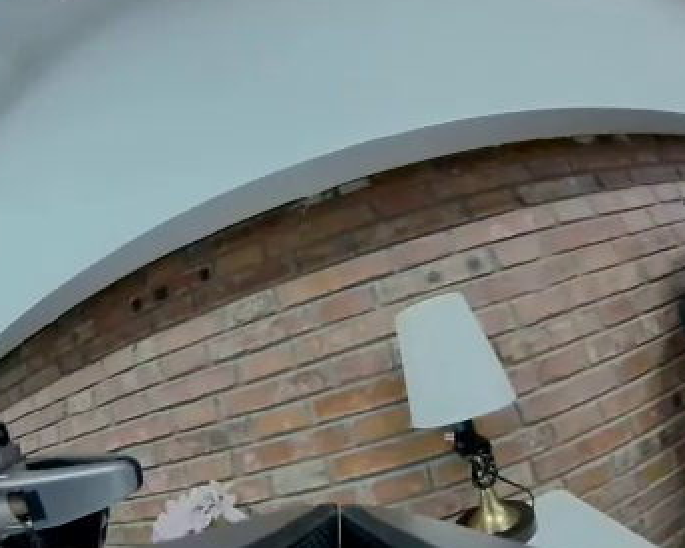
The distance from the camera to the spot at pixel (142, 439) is 53 centimeters.
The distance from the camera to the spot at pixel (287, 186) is 59 centimeters.
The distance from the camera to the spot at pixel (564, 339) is 51 centimeters.
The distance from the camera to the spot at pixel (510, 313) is 54 centimeters.
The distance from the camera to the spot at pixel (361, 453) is 48 centimeters.
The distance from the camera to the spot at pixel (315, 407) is 52 centimeters.
